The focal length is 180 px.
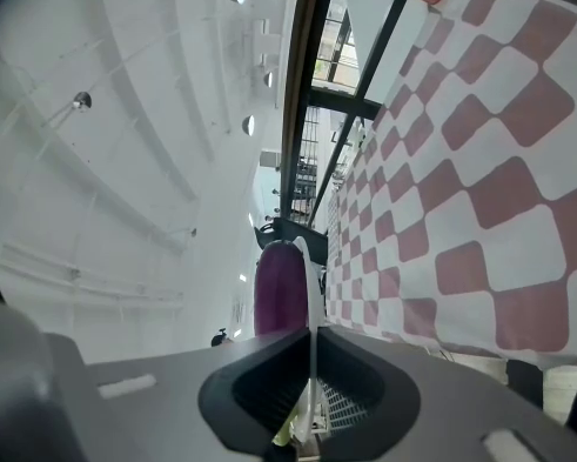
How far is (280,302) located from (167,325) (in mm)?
4962

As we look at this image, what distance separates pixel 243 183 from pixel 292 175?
5.56 metres

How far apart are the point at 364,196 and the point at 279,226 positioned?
726mm

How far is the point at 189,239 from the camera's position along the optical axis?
442.6 centimetres

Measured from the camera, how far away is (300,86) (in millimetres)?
503

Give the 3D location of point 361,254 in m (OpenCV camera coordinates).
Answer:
(0.236, 0.075, 0.543)

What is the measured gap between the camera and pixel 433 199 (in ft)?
0.83

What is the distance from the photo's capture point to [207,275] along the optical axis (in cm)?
489.6

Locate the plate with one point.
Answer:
(313, 301)

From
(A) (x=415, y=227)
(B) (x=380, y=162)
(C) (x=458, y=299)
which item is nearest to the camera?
(C) (x=458, y=299)

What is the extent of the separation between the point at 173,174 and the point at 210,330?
431.4cm

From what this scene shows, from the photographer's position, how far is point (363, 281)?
0.50m

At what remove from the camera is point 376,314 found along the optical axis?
391 mm

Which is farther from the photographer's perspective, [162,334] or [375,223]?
[162,334]

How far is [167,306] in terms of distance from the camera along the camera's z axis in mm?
3659

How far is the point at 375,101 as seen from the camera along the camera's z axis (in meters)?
0.55

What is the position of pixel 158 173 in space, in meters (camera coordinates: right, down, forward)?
(-2.835, -1.258, 3.465)

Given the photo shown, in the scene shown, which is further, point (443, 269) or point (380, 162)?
point (380, 162)
